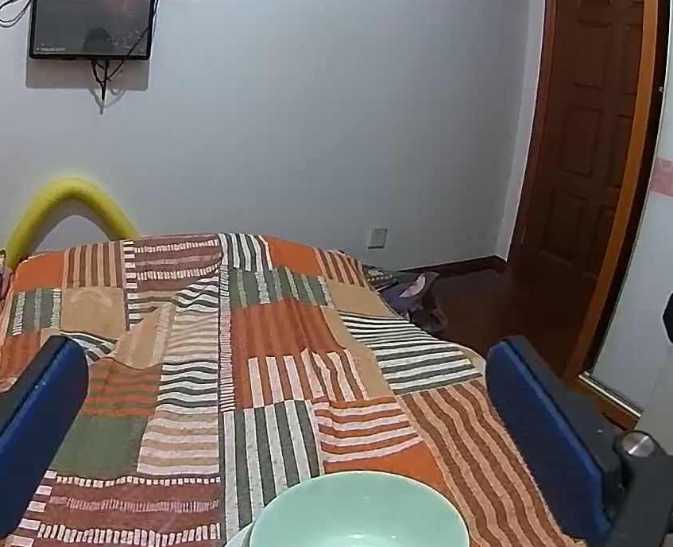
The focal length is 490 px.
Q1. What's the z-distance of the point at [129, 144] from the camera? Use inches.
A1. 58.4 in

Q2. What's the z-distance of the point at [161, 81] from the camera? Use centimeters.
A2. 145.0 cm

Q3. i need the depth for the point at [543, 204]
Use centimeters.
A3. 231.7 cm

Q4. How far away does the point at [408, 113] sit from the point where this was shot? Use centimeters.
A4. 200.1 cm

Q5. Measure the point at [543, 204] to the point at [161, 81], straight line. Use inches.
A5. 74.0 in

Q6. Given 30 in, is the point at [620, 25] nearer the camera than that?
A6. No

